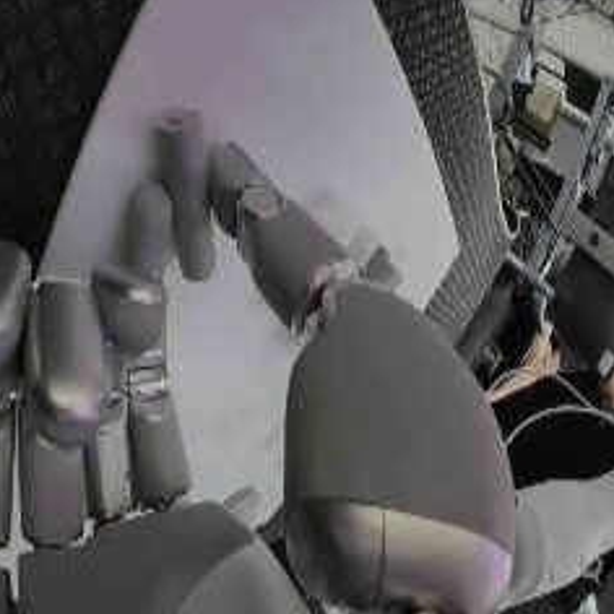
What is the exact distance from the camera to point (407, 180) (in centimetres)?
22.8

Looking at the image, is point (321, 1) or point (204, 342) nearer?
point (321, 1)

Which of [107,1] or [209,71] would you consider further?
[209,71]

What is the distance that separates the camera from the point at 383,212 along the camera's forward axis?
224 millimetres

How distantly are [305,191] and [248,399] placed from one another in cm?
12.0

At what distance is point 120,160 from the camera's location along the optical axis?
95 mm

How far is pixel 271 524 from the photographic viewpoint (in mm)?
478

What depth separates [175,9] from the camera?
84 millimetres

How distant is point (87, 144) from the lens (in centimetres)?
8.5

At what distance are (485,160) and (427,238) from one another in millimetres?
115

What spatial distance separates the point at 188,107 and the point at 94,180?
0.037m

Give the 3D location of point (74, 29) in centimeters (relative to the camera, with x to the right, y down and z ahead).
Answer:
(-5.9, -6.3, 6.8)

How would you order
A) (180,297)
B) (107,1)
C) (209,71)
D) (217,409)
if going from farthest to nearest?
(217,409)
(180,297)
(209,71)
(107,1)

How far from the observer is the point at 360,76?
0.153 meters

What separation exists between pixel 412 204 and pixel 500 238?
391 millimetres

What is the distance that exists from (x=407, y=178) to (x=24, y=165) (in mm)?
214

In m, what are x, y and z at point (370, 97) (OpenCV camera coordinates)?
(0.035, -0.081, 0.165)

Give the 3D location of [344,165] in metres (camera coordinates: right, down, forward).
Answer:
(0.021, -0.057, 0.174)

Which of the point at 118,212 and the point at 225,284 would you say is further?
the point at 225,284

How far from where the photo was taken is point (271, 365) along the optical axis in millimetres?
225

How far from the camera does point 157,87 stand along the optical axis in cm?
9.2

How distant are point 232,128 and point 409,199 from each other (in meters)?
0.158

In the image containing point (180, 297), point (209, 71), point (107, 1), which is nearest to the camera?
point (107, 1)
